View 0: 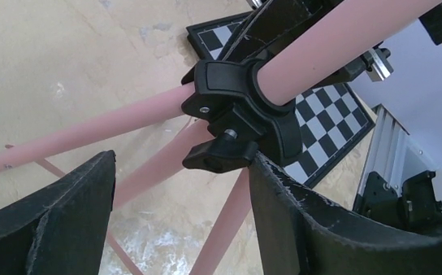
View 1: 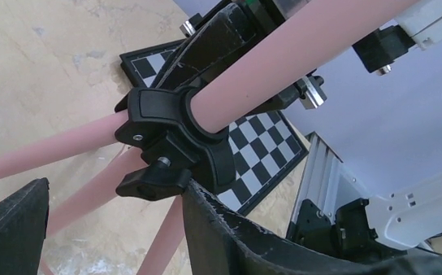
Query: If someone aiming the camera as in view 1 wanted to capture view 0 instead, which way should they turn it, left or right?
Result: Left.
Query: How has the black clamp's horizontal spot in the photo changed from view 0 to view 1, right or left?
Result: Left.
